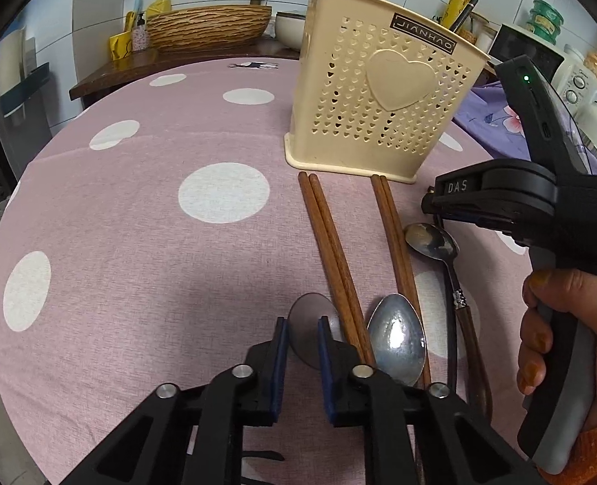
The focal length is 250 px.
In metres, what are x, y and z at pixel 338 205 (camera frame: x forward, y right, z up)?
(0.191, 0.031, 0.028)

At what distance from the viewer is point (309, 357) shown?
4.64 inches

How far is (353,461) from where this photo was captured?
87mm

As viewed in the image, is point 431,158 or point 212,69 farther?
point 212,69

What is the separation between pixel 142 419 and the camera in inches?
1.83

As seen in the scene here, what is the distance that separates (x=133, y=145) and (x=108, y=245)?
12.9 centimetres

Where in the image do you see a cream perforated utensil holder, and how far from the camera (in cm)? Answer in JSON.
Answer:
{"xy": [380, 103], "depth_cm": 16.1}

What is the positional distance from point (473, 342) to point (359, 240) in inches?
4.25

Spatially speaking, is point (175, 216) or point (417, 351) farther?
point (175, 216)

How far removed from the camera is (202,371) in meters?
0.106

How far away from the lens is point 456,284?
0.150 m

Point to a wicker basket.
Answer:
(209, 26)

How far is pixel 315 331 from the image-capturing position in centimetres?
12.5

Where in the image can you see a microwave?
[527, 50]

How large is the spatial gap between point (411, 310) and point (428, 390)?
76 millimetres

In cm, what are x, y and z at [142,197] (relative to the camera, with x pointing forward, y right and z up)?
(16.6, -12.1, 3.7)

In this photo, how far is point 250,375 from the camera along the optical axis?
7.0 cm

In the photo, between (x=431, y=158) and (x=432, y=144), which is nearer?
(x=432, y=144)

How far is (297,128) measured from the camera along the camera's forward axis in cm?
18.7

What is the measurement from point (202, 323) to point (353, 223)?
0.406 feet
